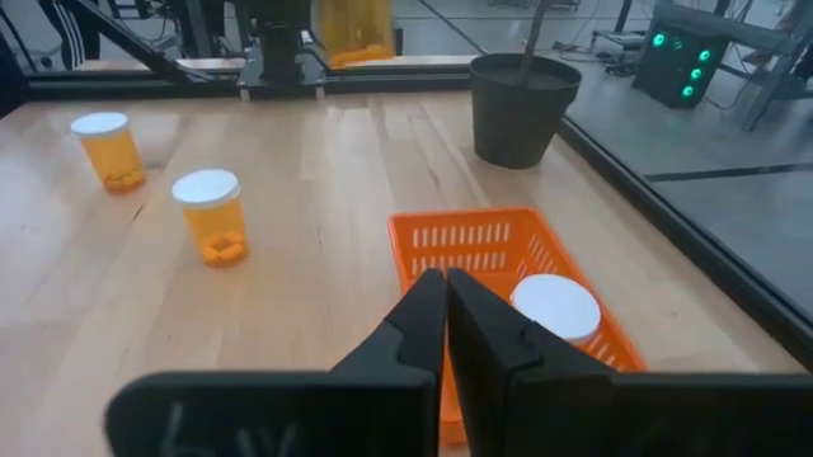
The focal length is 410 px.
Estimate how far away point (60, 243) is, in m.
0.338
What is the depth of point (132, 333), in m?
0.272
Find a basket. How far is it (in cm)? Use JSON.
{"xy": [498, 243], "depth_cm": 31.8}
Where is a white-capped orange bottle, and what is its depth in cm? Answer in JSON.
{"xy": [207, 189], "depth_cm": 30.0}
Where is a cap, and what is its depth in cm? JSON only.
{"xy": [97, 125], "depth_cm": 36.7}
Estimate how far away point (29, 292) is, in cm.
29.5
